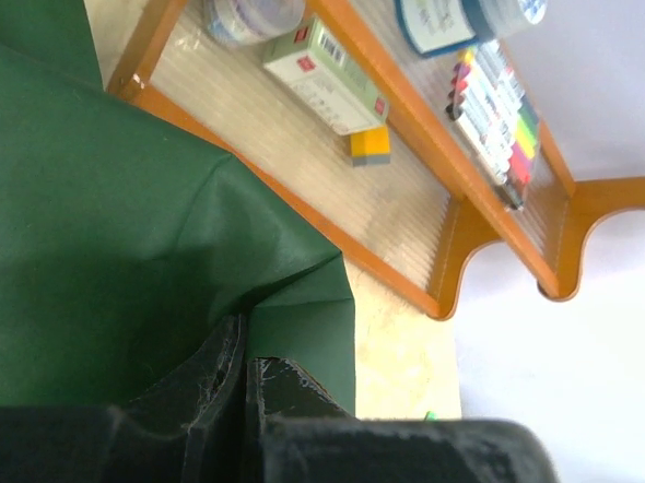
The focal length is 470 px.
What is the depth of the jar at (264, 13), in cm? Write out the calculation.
Actual span ≈ 7.7 cm
Opposite edges: (202, 13), (303, 13)
Apparent span = 303 − 202 = 101 px
Distance from the camera = focal length × actual span ÷ apparent span = 470 × 7.7 ÷ 101 = 35.8 cm
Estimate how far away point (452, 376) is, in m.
0.697
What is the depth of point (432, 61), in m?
0.331
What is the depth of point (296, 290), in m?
0.148
